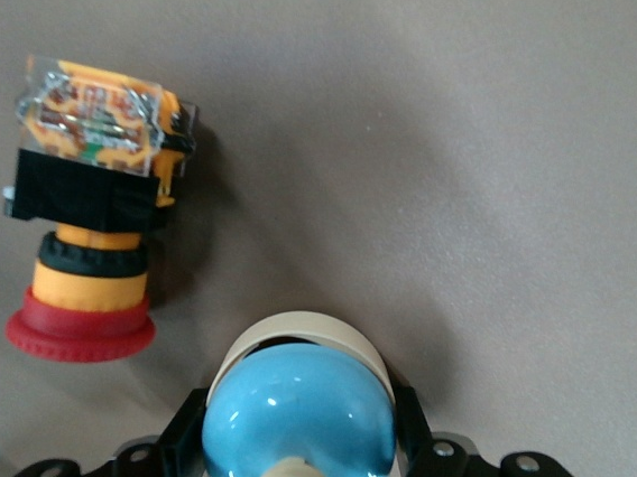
Query: Which is nearer in depth, the point at (71, 421) or the blue bell located at (298, 426)? Answer in JSON.
Result: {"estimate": "blue bell located at (298, 426)"}
Query: Estimate, in the real 3D scene, the distance from the blue bell located at (298, 426) to the point at (192, 130). Measure in cm. Round it. Answer in JSON.
Result: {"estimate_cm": 9}
Query: Please tell me the depth of the point at (145, 41) as seen from the camera. Measure in cm. Round it. Answer in JSON.
Result: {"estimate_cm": 13}
